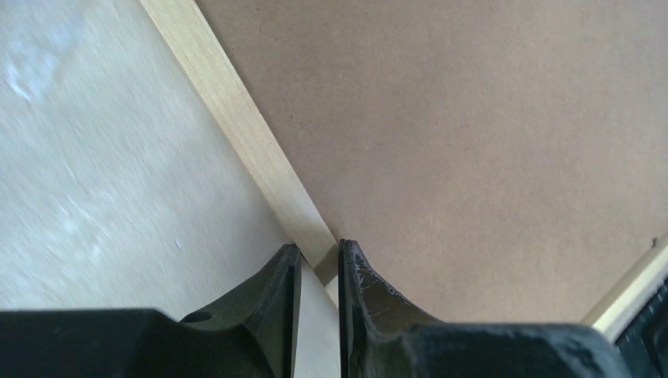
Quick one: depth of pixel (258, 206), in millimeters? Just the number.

145

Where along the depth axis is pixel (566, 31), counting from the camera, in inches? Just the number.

7.6

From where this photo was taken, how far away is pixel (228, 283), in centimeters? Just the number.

14.6

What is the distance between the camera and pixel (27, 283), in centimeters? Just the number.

11.8

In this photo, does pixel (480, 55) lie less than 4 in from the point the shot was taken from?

no

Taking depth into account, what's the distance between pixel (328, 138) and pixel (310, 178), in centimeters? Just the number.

1.9

